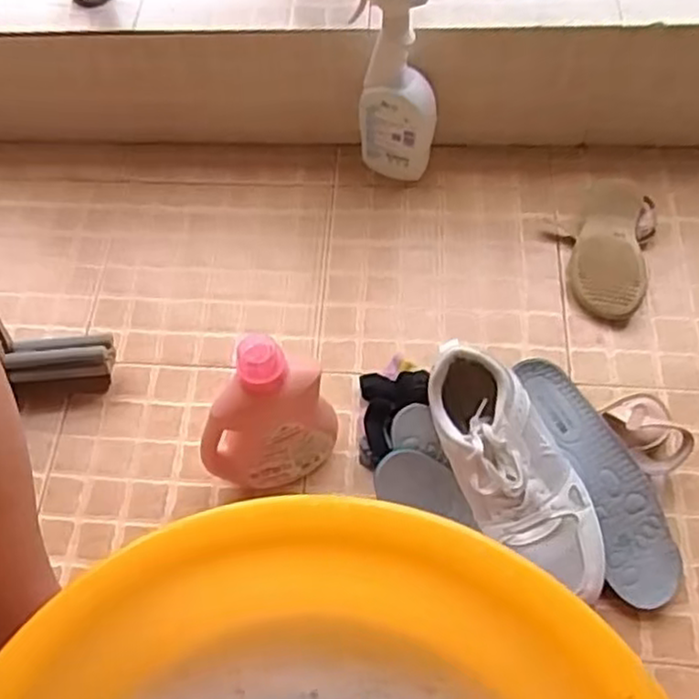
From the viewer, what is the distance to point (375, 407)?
32.11 inches

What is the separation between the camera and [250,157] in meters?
1.04

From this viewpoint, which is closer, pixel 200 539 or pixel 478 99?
pixel 200 539

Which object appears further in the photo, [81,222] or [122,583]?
[81,222]

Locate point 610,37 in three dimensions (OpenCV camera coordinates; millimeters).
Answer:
(315, -378, 911)

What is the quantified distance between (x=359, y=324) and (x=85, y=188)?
0.45 m

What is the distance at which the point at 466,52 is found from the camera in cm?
92.5

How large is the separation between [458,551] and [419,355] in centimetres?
49.0

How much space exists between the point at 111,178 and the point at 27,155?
0.425 feet

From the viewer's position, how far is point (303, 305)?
3.020ft

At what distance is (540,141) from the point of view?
1036 millimetres

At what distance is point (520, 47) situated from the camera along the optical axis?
3.029ft

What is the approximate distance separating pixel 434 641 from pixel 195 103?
2.623ft

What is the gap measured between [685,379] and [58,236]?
32.33 inches

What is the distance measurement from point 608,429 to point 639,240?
0.29 meters

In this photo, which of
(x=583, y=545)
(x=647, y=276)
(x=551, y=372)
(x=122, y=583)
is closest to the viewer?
(x=122, y=583)

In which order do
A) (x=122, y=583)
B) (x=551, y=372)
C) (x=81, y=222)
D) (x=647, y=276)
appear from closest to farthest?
(x=122, y=583) < (x=551, y=372) < (x=647, y=276) < (x=81, y=222)

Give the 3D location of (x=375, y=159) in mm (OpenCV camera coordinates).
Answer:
(33, -258, 995)

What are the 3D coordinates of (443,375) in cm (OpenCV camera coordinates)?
(9.2, 2.6, 72.4)

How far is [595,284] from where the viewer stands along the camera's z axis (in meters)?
0.90

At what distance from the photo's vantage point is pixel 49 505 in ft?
2.61

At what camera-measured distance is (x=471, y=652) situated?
1.395ft
